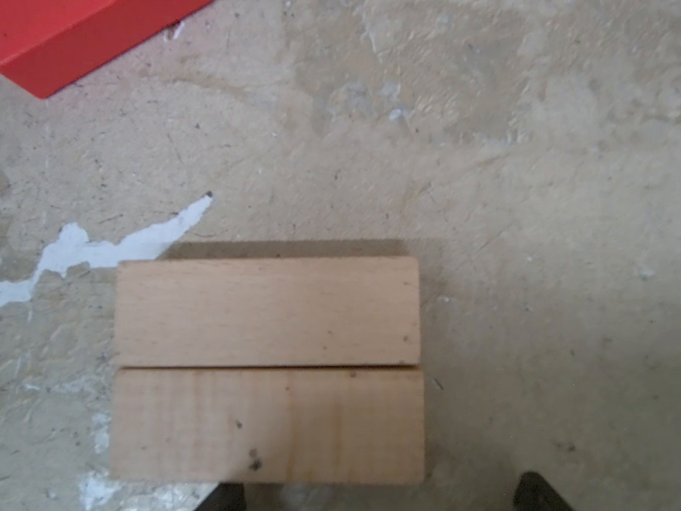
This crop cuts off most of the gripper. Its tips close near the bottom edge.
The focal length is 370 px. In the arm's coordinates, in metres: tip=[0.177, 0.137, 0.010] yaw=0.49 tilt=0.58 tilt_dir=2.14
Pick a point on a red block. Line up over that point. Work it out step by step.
Red block: pixel (59, 16)
Where the gripper would land: (375, 491)
Error right in the picture ~ -0.084 m
Error up in the picture ~ 0.119 m
Picture right, in the arm's axes = (cos(yaw), sin(yaw)) = (cos(0.49), sin(0.49)) = (0.882, 0.471)
Picture up, in the arm's axes = (-sin(yaw), cos(yaw)) = (-0.471, 0.882)
Move = error right * picture right + error up * picture up = -0.084 * (0.882, 0.471) + 0.119 * (-0.471, 0.882) = (-0.130, 0.065) m
New position = tip + move = (0.177, 0.137) + (-0.130, 0.065) = (0.047, 0.202) m
Length of the move = sqrt((-0.130)**2 + 0.065**2) = 0.145 m
Lined up already (within 0.02 m)? 0.145 >= 0.02, so no
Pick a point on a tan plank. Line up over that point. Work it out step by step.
Tan plank: pixel (265, 311)
Where the gripper would land: (375, 491)
Error right in the picture ~ -0.025 m
Error up in the picture ~ 0.045 m
Picture right, in the arm's axes = (cos(yaw), sin(yaw)) = (cos(0.49), sin(0.49)) = (0.882, 0.471)
Picture up, in the arm's axes = (-sin(yaw), cos(yaw)) = (-0.471, 0.882)
Move = error right * picture right + error up * picture up = -0.025 * (0.882, 0.471) + 0.045 * (-0.471, 0.882) = (-0.043, 0.028) m
New position = tip + move = (0.177, 0.137) + (-0.043, 0.028) = (0.134, 0.165) m
Length of the move = sqrt((-0.043)**2 + 0.028**2) = 0.051 m
Lined up already (within 0.02 m)? 0.051 >= 0.02, so no
